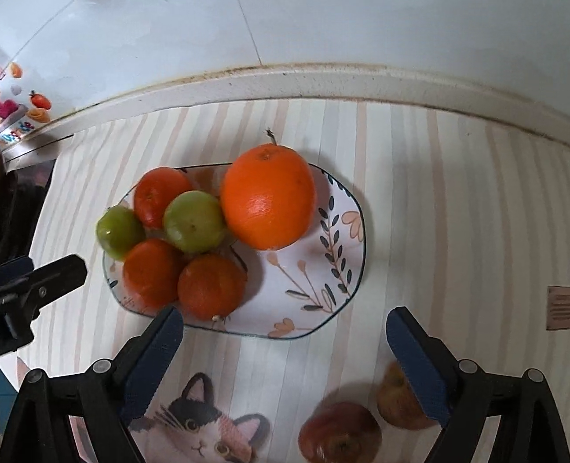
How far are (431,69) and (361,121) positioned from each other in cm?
11.0

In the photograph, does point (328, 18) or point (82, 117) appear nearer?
point (328, 18)

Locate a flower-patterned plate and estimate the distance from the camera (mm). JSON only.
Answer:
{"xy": [330, 270], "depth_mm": 230}

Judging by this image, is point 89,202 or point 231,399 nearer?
point 231,399

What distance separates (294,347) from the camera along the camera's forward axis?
22.6 cm

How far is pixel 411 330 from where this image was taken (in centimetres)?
8.9

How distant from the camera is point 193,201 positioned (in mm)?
207

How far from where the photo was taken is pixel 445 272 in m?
0.220

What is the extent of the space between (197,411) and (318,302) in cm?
16.7

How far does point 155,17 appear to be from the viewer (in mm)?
207

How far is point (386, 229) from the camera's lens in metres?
0.243

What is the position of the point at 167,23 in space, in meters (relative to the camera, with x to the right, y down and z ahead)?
(-0.131, -0.234, 0.219)

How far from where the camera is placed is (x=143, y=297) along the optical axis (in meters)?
0.213

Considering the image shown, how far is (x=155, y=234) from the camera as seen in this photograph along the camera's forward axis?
0.874 ft

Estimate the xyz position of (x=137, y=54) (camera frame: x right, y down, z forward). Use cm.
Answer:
(-19.0, -23.1, 26.0)

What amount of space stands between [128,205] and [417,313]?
32.7 centimetres

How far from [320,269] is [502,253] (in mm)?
191

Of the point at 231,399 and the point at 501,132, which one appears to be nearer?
the point at 231,399
